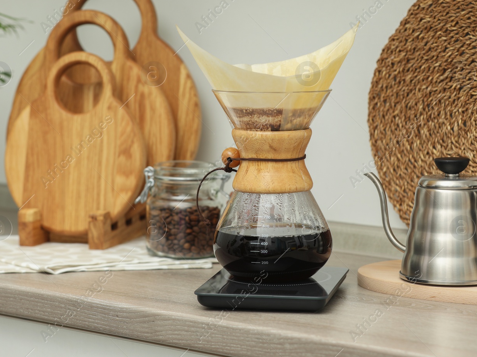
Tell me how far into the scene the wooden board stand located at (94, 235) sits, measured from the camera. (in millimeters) 1221 mm
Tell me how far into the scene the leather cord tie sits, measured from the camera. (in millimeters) 1010 mm
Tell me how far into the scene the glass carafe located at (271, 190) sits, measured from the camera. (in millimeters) 983 mm
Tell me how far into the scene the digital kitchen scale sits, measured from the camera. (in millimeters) 961 mm
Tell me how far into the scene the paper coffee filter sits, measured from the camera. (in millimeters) 1060 mm
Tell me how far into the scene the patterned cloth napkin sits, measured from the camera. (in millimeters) 1173 mm
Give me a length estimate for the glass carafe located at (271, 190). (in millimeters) 212 mm
